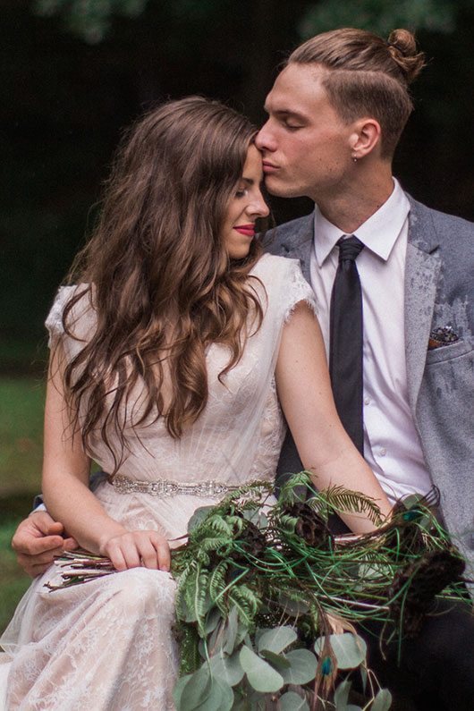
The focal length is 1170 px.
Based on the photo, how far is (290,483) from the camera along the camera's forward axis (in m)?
2.67

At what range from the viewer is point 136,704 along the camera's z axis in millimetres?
2646

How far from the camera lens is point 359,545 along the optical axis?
269cm

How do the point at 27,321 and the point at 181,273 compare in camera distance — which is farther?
the point at 27,321

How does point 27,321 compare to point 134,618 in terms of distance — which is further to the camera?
point 27,321

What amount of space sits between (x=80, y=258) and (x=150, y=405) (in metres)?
0.62

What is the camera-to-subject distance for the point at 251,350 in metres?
3.16

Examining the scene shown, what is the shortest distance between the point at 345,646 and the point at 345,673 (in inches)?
16.1

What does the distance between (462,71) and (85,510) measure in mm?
4403

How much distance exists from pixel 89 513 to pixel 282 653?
0.73 metres

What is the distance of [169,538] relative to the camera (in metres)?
3.03

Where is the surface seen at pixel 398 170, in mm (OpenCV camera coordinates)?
(1017, -1166, 7367)

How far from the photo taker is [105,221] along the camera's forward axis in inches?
133

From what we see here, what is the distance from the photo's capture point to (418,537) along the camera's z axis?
269 centimetres

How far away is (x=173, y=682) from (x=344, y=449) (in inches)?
30.7

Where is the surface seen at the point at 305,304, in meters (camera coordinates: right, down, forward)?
(0.19, -0.14, 3.23)

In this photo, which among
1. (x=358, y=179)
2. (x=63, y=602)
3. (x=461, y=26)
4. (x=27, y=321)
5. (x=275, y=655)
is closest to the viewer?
(x=275, y=655)

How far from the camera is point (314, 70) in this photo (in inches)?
138

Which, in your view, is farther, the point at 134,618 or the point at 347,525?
the point at 347,525

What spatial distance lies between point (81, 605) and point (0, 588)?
199 centimetres

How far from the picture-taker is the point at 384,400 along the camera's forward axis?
3.39 m

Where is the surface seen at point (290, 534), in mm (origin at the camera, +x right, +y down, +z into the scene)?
(119, 399, 2609)

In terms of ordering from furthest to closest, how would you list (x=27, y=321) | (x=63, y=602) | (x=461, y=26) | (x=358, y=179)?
(x=27, y=321), (x=461, y=26), (x=358, y=179), (x=63, y=602)
